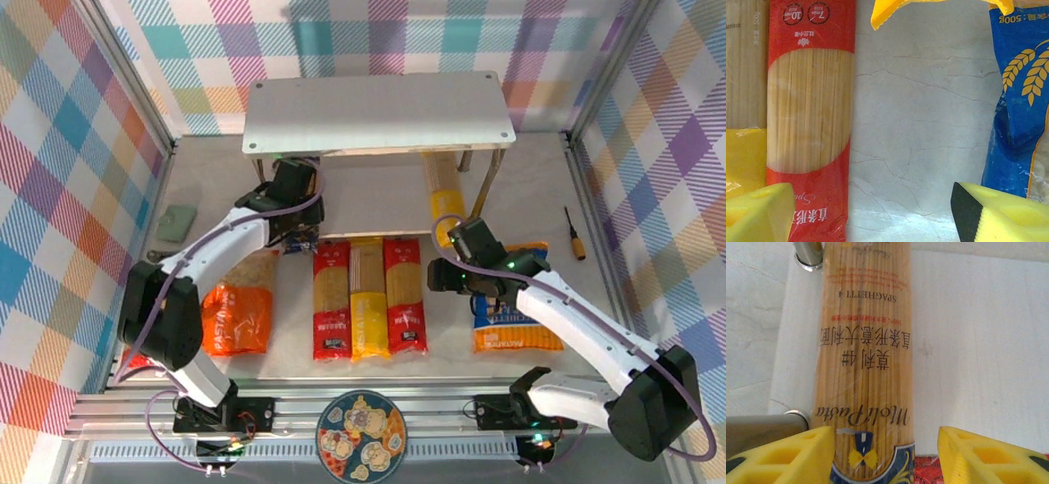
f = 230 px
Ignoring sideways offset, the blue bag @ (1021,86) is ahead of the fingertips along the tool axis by 0.077 m.
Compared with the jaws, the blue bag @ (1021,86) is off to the right.
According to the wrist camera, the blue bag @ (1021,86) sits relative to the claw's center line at 0.019 m up.
